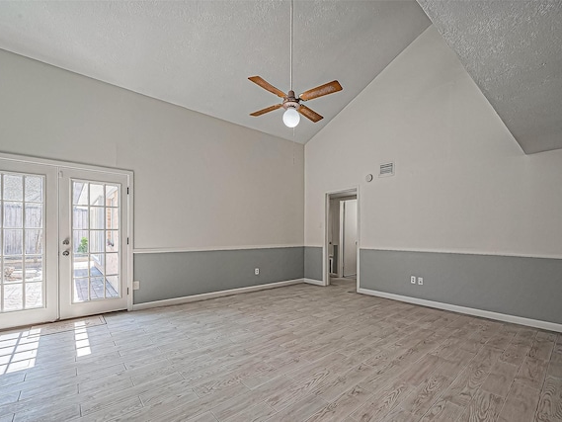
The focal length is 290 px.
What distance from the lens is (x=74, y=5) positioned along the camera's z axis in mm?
3250

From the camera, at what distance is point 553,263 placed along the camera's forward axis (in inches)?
136

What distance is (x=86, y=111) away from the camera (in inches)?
163

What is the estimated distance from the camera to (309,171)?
22.2 ft

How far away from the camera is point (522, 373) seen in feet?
8.01

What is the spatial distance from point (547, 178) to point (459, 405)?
3.16 m

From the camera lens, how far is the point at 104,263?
431 cm

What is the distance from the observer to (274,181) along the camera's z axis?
627 cm

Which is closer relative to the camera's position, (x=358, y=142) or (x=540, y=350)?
(x=540, y=350)

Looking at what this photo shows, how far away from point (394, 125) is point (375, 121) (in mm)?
413

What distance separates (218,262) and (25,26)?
4022 mm

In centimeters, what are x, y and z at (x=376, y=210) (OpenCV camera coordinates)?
(181, -2, 535)

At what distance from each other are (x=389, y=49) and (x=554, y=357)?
4.82 meters

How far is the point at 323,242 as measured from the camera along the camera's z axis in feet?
21.0

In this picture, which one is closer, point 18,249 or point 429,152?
point 18,249

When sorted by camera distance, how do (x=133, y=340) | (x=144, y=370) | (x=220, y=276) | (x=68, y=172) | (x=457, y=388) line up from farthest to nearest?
(x=220, y=276)
(x=68, y=172)
(x=133, y=340)
(x=144, y=370)
(x=457, y=388)

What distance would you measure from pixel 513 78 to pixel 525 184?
2.20 meters

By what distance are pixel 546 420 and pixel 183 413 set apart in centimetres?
244

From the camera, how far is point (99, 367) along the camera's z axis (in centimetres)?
272

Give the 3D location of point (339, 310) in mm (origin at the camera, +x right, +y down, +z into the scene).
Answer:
(905, 1537, 4417)

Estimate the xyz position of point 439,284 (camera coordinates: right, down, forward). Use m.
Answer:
(2.52, 1.16, 4.50)

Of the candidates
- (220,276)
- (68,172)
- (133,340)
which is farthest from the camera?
(220,276)

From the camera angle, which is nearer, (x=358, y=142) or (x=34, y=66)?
(x=34, y=66)
